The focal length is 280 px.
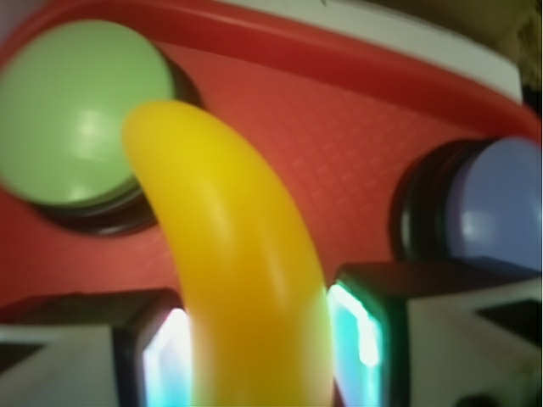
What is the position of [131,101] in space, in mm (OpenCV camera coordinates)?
(-42, -35, 90)

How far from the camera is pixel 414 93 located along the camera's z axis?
12.6 centimetres

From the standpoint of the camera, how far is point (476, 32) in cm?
14.7

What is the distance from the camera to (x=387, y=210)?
4.81 inches

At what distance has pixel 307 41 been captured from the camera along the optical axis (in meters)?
0.118

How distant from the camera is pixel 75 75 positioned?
0.289 feet

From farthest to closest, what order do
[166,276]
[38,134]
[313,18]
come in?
1. [313,18]
2. [166,276]
3. [38,134]

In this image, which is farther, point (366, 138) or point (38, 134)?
point (366, 138)

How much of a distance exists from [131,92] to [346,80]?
0.094m

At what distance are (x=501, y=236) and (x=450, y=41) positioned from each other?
0.120 meters

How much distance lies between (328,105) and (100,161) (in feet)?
0.324

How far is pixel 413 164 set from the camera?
127 millimetres

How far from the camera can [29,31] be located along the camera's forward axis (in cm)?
11.5

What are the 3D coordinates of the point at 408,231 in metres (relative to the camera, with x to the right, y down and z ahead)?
(0.060, 0.010, 0.110)

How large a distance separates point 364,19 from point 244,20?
72 millimetres

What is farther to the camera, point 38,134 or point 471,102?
point 471,102

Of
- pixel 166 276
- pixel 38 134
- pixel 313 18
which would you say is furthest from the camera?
pixel 313 18

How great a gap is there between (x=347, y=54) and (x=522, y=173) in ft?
0.274

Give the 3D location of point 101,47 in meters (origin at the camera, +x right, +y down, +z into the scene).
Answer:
(-0.054, -0.055, 0.091)

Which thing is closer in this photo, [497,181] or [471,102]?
[497,181]

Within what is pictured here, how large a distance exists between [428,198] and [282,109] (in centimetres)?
7.2

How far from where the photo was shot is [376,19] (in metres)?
0.145

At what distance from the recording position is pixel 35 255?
11.2cm
